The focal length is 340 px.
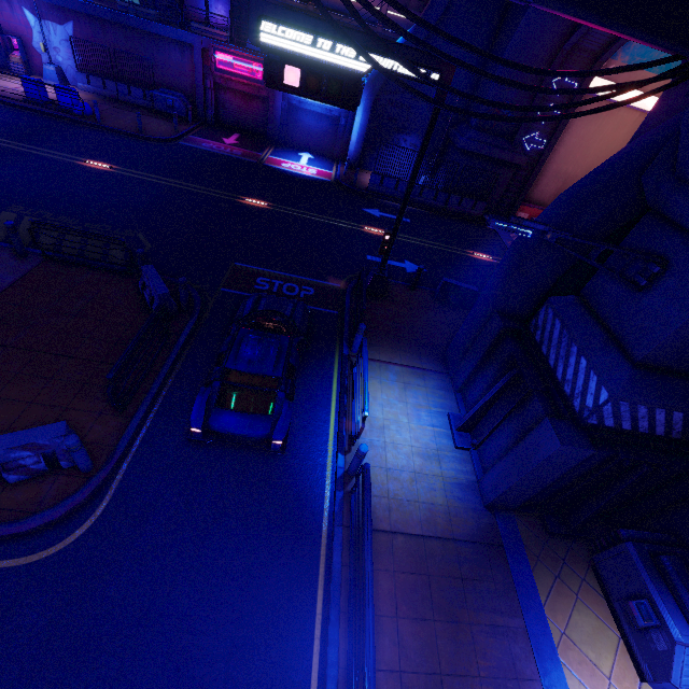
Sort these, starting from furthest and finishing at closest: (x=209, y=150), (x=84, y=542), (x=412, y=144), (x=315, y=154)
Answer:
(x=315, y=154)
(x=412, y=144)
(x=209, y=150)
(x=84, y=542)

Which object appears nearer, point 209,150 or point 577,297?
point 577,297

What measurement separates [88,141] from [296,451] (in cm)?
2066

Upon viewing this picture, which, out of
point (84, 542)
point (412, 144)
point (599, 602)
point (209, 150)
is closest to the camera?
point (84, 542)

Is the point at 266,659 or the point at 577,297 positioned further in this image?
the point at 577,297

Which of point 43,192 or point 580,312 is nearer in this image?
point 580,312

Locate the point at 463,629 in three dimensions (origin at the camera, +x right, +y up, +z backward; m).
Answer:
(2.15, -5.14, -6.22)

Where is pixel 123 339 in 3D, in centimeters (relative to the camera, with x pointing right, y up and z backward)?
(-588, 13, -915)

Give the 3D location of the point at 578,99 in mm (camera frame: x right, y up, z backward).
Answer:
(13105, 13708, -19281)

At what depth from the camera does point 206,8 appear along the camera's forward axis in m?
25.4

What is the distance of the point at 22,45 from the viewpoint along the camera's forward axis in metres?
22.0

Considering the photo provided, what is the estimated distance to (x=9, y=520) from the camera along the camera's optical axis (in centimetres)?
587

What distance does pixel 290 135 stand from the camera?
85.1 feet

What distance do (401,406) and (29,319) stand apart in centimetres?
1007

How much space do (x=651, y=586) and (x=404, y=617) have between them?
457 cm

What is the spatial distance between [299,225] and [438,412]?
11.4 meters

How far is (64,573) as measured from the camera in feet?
18.7

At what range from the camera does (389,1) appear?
6.36 m

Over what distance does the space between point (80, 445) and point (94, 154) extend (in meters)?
17.6

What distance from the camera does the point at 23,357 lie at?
8.10 metres

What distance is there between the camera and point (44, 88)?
19812mm

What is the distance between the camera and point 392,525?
7250 millimetres

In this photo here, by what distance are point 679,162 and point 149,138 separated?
24.0m
